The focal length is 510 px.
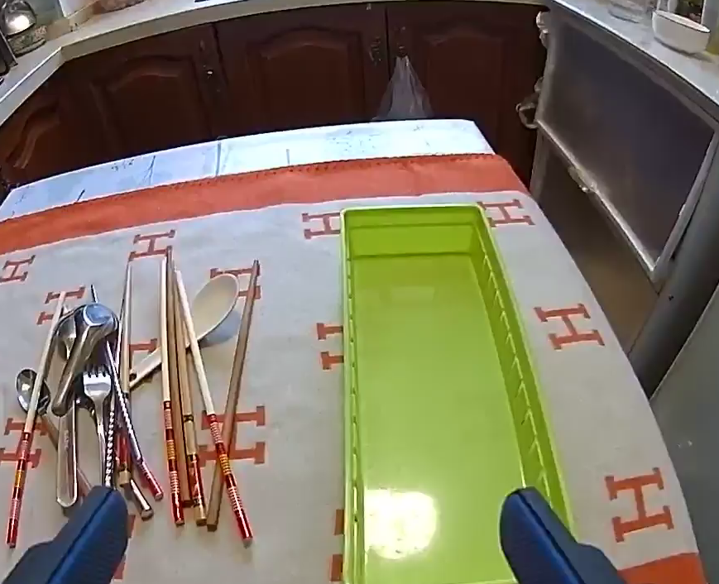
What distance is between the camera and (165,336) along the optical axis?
0.369 meters

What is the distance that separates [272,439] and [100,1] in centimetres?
137.1

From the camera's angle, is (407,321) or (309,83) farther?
(309,83)

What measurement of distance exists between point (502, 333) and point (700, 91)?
1.720ft

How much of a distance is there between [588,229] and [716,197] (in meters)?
0.415

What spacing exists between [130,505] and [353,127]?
518 millimetres

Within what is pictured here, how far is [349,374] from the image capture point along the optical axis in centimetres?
29.5

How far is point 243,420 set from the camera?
1.073 feet

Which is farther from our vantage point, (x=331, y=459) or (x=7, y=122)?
(x=7, y=122)

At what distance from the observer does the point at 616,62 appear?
760 mm

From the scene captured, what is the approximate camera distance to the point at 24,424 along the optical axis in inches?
12.79

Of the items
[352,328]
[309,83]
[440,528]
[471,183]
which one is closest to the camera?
[440,528]

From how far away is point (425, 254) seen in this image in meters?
0.438

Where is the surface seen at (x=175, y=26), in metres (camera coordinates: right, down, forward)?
(-0.374, -0.582, 0.925)

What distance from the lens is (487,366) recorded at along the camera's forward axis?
34.9cm

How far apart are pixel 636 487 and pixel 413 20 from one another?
3.338ft

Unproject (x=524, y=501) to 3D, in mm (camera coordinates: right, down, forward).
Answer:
(39, 47, 105)

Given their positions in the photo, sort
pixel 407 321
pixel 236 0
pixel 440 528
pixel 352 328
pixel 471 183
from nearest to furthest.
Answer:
pixel 440 528 → pixel 352 328 → pixel 407 321 → pixel 471 183 → pixel 236 0

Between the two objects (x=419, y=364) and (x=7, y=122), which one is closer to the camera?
(x=419, y=364)

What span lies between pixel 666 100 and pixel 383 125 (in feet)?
1.506

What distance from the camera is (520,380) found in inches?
12.16

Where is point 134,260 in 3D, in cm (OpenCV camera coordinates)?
(-21.7, -3.4, 45.7)

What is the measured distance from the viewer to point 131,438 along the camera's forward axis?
0.305 meters
